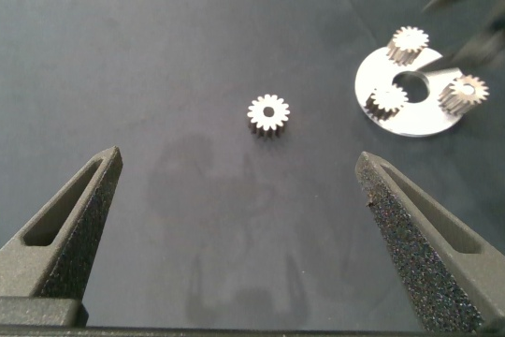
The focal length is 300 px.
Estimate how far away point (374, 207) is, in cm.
11.3
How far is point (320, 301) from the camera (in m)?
0.327
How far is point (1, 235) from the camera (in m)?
0.373
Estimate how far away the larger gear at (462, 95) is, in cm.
36.2
